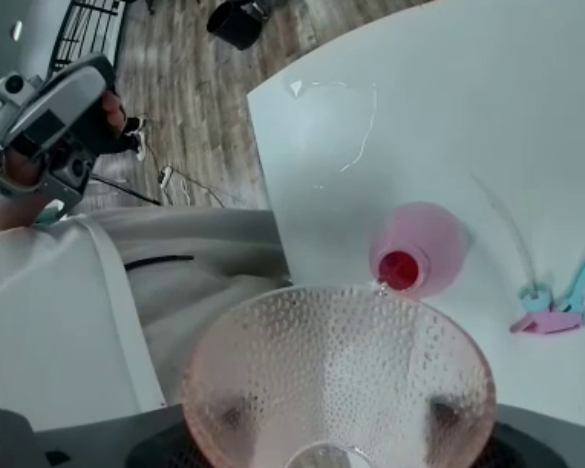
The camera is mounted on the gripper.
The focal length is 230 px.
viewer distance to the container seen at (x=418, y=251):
10cm
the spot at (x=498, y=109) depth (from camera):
17cm
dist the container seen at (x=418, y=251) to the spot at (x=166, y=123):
243cm
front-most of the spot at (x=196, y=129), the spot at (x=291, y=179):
The spot at (x=291, y=179)
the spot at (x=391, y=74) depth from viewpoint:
23cm
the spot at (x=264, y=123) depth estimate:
34cm
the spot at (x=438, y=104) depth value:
21cm
